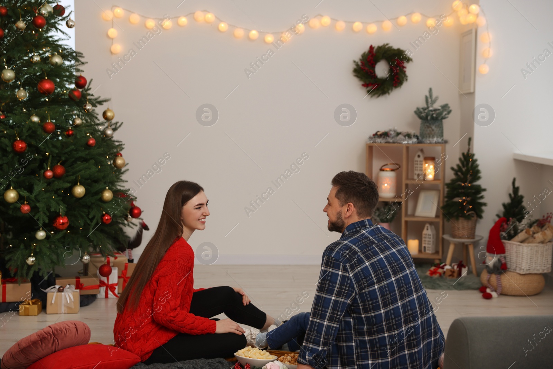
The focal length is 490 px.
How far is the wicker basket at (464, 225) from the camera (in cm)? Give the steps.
Opposite edges: (469, 212), (469, 239)
Physical size ≈ 21.6 cm
Apparent size = 239 − 212 = 27 px
Distance from the camera = focal length × physical size / apparent size = 490 × 21.6 / 27 = 392.0 cm
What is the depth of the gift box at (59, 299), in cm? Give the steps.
Opposite edges: (43, 290), (79, 290)
Physical size ≈ 22.7 cm
Apparent size = 79 − 43 = 36 px
Distance from the camera = focal length × physical size / apparent size = 490 × 22.7 / 36 = 309.0 cm
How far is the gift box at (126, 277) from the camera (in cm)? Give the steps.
Opposite edges: (132, 262), (118, 292)
Physical size ≈ 23.6 cm
Apparent size = √((132 − 118)² + (292 − 262)²) = 33 px
Distance from the camera = focal length × physical size / apparent size = 490 × 23.6 / 33 = 350.4 cm
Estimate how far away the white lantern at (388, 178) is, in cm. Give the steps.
Opposite edges: (390, 162), (384, 197)
Physical size ≈ 29.7 cm
Apparent size = √((390 − 384)² + (197 − 162)²) = 36 px
Distance from the camera = focal length × physical size / apparent size = 490 × 29.7 / 36 = 404.2 cm
